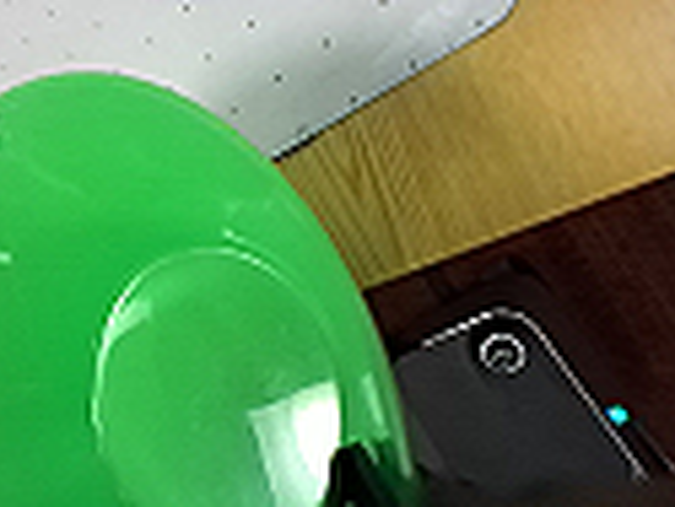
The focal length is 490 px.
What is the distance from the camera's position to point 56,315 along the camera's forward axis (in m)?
0.18

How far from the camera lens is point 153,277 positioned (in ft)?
0.61

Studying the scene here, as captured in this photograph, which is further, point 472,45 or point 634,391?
point 634,391

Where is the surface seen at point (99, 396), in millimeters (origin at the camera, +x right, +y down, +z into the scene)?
(-98, 59, 195)

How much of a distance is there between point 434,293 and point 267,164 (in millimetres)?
906

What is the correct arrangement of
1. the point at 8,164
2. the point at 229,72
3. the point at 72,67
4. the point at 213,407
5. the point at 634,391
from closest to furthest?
the point at 8,164 → the point at 213,407 → the point at 229,72 → the point at 72,67 → the point at 634,391

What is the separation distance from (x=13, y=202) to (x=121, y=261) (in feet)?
0.14

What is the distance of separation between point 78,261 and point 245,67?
110 millimetres

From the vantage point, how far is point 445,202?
174 mm

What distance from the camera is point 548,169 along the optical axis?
16.0 centimetres

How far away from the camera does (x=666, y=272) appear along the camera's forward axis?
840 mm

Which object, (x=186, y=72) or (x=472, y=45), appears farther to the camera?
(x=186, y=72)

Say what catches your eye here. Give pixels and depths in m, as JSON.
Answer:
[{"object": "wide bowl", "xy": [126, 304], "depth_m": 0.190}]

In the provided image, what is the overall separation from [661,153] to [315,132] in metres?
0.12

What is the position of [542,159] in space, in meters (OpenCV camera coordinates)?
(0.065, -0.030, 0.160)

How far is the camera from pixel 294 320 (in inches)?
6.41

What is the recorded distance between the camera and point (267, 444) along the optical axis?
16.6cm

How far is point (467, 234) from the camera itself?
0.569 feet
